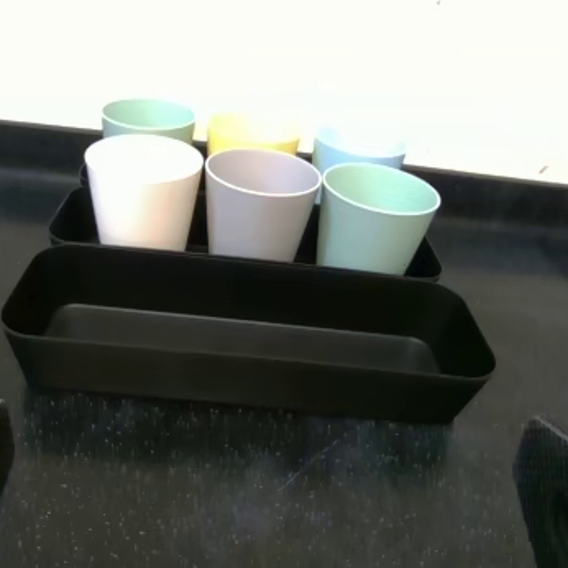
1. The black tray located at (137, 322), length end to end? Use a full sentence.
The length of the black tray located at (137, 322) is about 26.0 cm.
